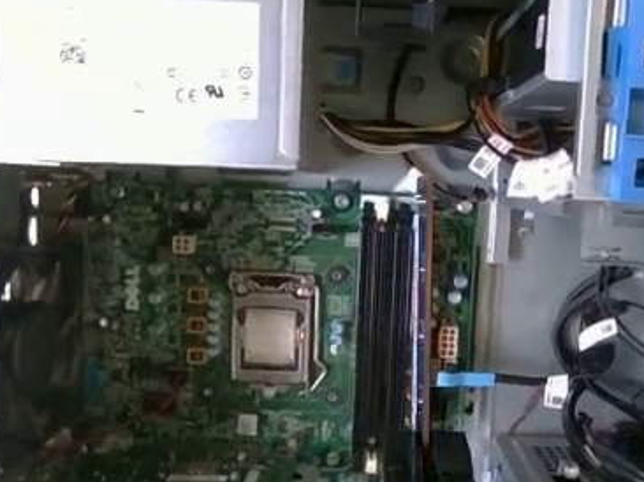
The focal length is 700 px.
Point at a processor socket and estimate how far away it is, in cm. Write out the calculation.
Position in the image: (273, 303)
Opposite edges: (272, 273), (272, 384)
Span in the image = 384 - 273 = 111 px
Physical span: about 6.7 cm
Depth = focal length * physical span / span in the image = 700 * 6.7 / 111 = 42.3 cm
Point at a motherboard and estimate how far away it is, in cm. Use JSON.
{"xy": [222, 285], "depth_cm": 41.3}
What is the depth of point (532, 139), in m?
0.390
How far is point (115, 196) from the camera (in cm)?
40.4
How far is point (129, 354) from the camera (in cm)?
41.9
